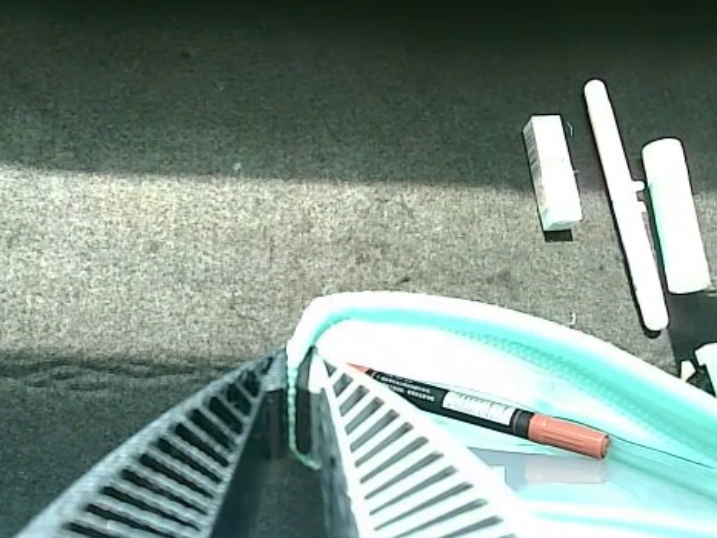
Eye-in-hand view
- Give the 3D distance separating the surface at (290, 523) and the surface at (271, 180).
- 16.0 centimetres
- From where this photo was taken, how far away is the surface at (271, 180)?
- 34.2 centimetres
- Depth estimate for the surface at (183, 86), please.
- 35.4 centimetres
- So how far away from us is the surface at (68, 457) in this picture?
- 29.8 centimetres
